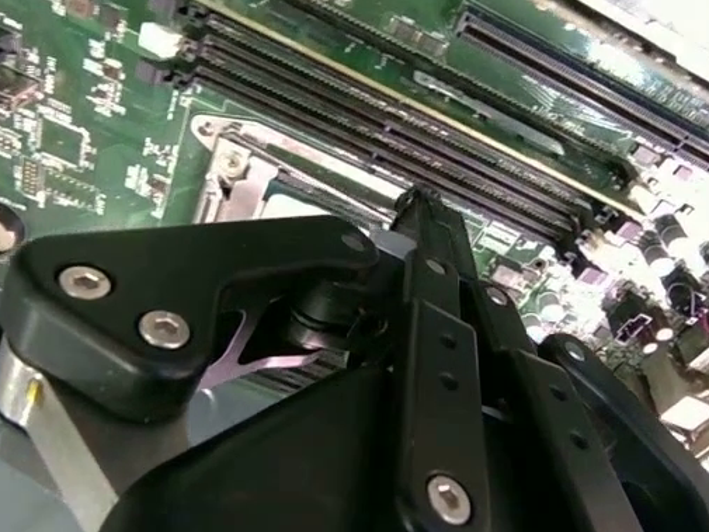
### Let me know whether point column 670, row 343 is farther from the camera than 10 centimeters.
yes

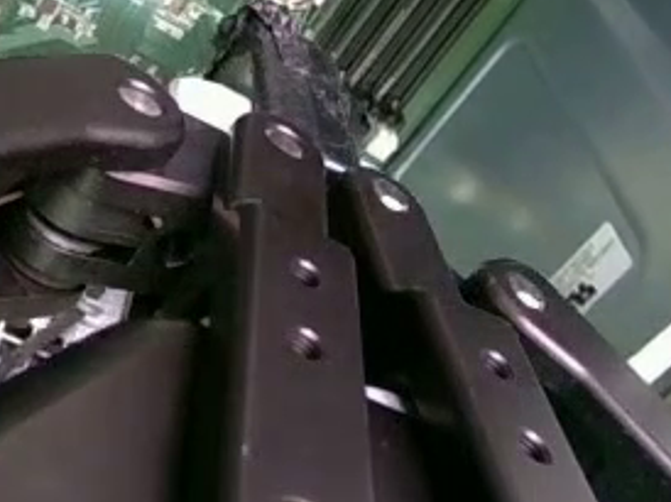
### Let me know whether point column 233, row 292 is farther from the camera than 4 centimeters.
yes

